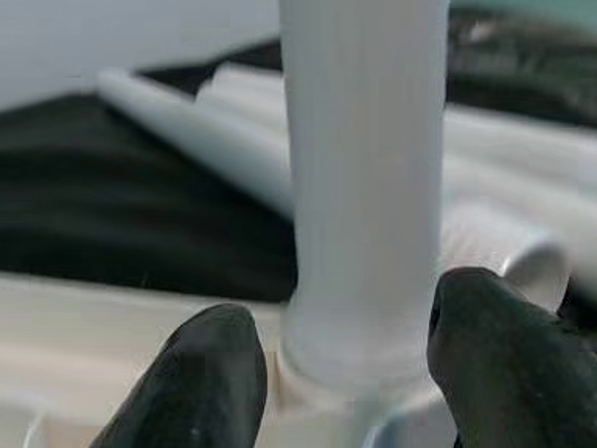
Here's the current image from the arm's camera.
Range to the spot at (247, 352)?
8 centimeters.
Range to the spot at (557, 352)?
7 centimeters.
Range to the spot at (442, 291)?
10 centimeters.
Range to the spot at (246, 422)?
8 centimeters.
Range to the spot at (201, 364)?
7 centimeters.
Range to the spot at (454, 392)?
9 centimeters.
